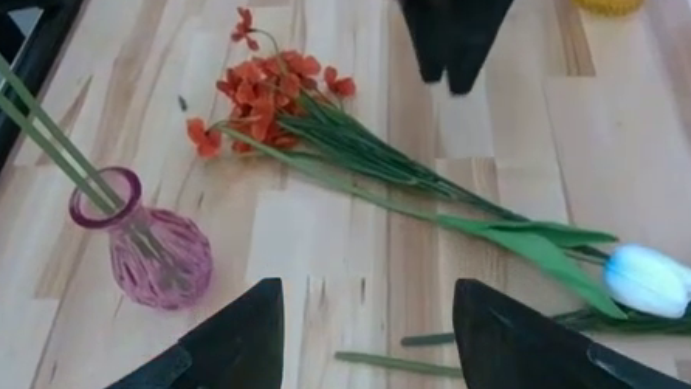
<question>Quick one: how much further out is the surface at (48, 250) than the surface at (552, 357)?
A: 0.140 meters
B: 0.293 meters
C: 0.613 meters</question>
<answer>B</answer>
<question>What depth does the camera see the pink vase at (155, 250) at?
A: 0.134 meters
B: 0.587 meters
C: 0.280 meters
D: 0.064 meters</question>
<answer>C</answer>
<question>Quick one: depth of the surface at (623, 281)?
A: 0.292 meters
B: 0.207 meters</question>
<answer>A</answer>
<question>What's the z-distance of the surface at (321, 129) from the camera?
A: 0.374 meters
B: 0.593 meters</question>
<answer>A</answer>
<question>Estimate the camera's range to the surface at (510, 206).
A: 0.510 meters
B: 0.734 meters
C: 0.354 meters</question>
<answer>C</answer>
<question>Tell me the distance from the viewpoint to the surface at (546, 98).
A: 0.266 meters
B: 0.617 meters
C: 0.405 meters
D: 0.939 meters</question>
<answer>C</answer>
